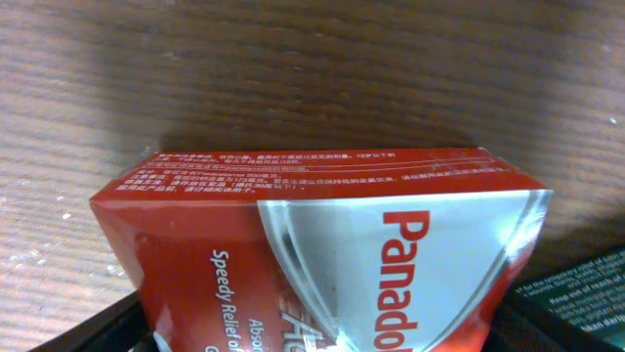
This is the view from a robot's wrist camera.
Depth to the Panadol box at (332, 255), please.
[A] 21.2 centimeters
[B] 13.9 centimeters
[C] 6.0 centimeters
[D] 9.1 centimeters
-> C
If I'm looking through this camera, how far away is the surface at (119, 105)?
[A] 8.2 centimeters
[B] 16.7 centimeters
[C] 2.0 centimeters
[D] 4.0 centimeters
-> A
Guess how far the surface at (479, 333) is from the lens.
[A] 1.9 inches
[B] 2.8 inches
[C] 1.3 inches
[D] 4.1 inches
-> B
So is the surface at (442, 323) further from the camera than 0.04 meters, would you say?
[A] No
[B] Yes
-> B
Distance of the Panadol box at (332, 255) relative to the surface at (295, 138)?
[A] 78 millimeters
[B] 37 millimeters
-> B
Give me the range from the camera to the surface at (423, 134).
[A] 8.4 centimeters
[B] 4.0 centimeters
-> A
